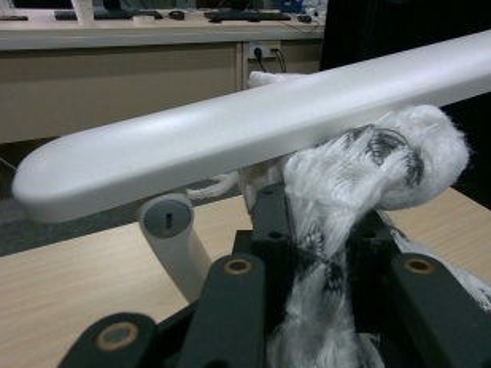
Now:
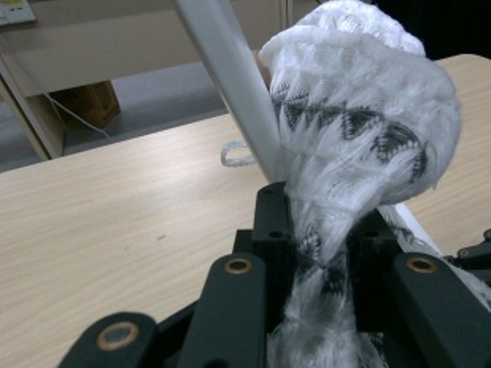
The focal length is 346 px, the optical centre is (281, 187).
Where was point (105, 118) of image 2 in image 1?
hidden
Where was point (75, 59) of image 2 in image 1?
[24, 115]
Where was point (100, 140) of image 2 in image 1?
hidden
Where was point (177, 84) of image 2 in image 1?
hidden
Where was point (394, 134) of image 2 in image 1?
moved
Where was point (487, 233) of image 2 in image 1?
hidden
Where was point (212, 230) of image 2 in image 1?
hidden
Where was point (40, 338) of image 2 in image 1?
out of view
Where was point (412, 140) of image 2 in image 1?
moved
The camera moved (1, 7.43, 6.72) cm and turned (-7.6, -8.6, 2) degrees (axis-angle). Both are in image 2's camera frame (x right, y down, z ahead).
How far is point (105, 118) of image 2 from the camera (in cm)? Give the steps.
Same point in image 1: hidden, so can't triangulate
Estimated depth ≈ 185.4 cm
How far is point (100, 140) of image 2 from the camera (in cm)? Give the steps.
Same point in image 1: hidden, so can't triangulate
Estimated depth ≈ 174.2 cm
